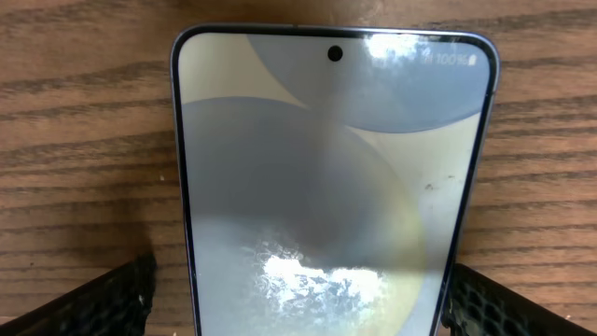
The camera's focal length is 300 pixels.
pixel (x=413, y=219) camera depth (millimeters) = 81
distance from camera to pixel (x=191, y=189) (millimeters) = 79
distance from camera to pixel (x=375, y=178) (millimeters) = 77
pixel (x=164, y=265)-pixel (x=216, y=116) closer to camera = pixel (x=216, y=116)
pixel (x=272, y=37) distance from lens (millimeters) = 67
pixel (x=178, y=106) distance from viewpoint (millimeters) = 72
